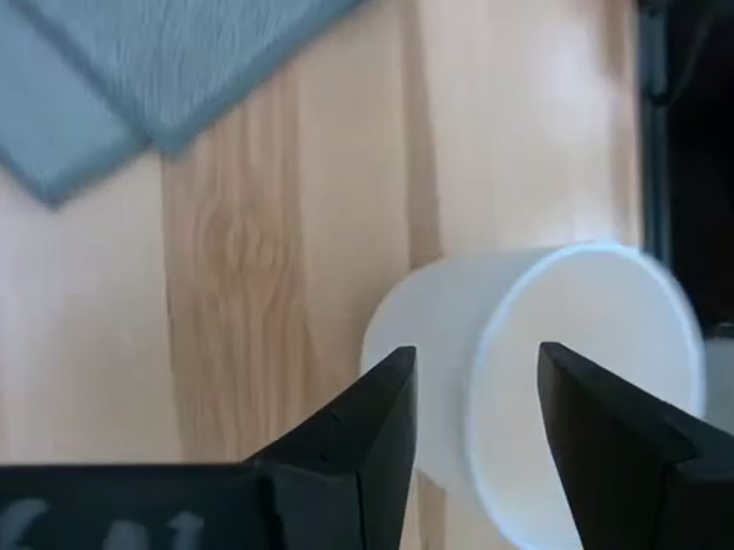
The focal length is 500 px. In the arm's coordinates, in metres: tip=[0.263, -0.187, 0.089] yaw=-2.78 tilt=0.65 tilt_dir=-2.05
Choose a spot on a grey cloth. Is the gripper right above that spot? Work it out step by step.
Grey cloth: pixel (12, 92)
Going straight down, the gripper lands at: (336, 343)
Offset right in the image ≈ -0.100 m
Offset up in the image ≈ 0.074 m
Image right, in the arm's axes = (cos(yaw), sin(yaw)) = (cos(-2.78), sin(-2.78)) = (-0.935, -0.354)
Image up, in the arm's axes = (-sin(yaw), cos(yaw)) = (0.354, -0.935)
Move = offset right × image right + offset up × image up = -0.100 × (-0.935, -0.354) + 0.074 × (0.354, -0.935) = (0.120, -0.034) m
New position = tip + move = (0.263, -0.187) + (0.120, -0.034) = (0.383, -0.221) m
Distance to move = √(0.120² + (-0.034)²) = 0.125 m
Lined up (within 0.02 m)? 0.125 ≥ 0.02, so no
